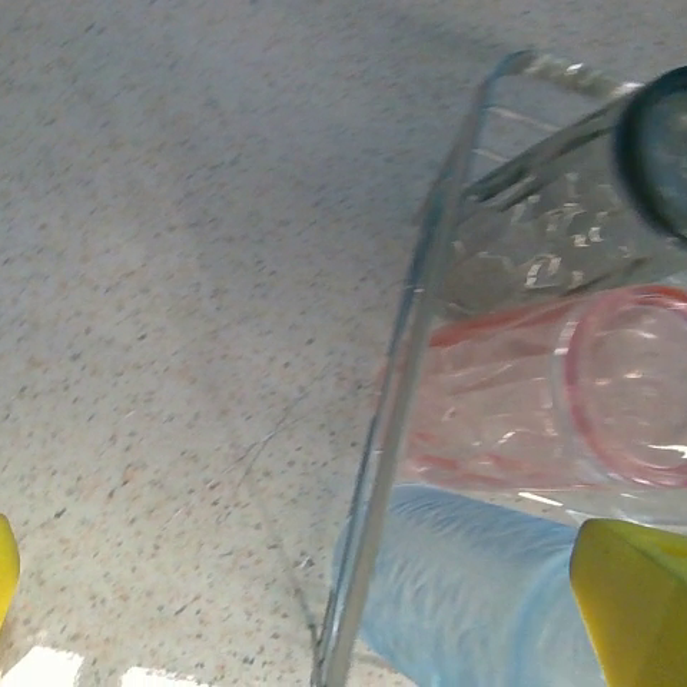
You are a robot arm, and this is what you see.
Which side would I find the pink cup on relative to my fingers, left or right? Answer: Right
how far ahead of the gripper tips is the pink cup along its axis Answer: 0.068 m
